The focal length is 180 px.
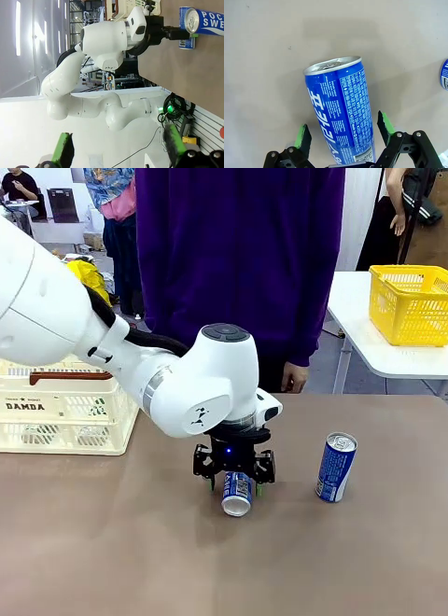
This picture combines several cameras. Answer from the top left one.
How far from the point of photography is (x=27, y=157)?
77.83 inches

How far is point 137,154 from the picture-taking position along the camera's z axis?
2234mm

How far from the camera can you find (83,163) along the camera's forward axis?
211.7 cm

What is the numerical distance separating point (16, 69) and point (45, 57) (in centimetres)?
183.9

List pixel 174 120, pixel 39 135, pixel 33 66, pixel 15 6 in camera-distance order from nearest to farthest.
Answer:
pixel 174 120 < pixel 39 135 < pixel 15 6 < pixel 33 66

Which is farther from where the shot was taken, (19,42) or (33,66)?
(33,66)

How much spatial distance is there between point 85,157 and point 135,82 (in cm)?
204.2

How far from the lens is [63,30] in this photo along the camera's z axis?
20.213 feet

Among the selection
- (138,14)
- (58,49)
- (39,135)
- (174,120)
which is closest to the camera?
(138,14)

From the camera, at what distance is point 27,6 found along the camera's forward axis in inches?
131.95

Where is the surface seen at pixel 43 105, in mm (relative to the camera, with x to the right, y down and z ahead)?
(-793, 246, 1905)

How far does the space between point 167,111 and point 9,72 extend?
265.2cm

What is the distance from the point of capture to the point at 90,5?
20.368 feet

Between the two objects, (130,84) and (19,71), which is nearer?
(19,71)

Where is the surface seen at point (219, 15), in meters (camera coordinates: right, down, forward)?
(0.227, -0.147, 0.300)

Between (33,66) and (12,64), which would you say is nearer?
(12,64)

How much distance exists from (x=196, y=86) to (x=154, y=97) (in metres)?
0.50

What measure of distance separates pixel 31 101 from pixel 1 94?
84.3 cm

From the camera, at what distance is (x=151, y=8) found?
17.27 inches

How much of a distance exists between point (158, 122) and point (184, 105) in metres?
0.19

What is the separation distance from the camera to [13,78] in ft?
9.02

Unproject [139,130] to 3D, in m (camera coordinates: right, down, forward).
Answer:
(0.352, 0.593, 2.166)

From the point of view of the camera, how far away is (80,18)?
6.24 metres
